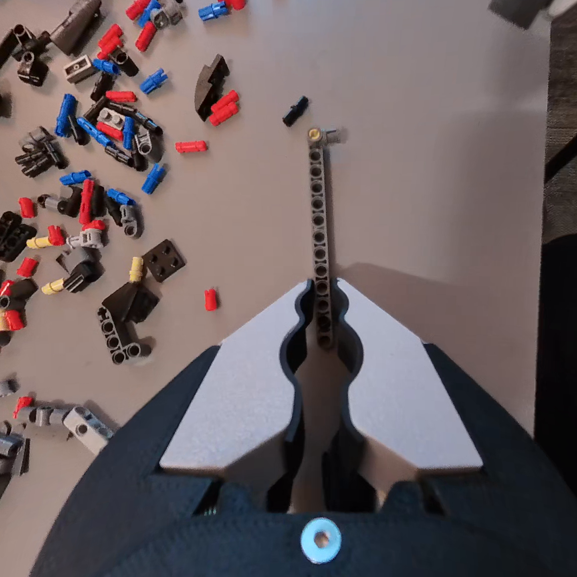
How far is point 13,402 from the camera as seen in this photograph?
176 mm

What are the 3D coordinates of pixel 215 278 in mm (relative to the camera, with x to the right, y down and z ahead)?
(-34, -3, 167)

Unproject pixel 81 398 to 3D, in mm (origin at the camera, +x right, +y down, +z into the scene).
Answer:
(-100, 56, 169)

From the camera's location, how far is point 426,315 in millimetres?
141

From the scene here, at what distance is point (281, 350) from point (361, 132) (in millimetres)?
127

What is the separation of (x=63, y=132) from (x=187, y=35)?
85 mm

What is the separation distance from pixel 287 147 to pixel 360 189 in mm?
44

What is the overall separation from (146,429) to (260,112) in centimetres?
16.3

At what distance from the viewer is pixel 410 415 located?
0.07 m

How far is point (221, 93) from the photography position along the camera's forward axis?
0.19 metres

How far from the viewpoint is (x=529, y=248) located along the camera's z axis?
137mm

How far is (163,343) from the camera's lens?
166mm

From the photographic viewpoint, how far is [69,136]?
20.1 cm

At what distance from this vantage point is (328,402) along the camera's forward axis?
0.14 metres

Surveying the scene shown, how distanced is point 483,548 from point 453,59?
0.661 feet

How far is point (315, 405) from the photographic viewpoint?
0.472 feet

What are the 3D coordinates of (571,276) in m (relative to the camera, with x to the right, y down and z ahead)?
(0.242, -0.010, 0.250)
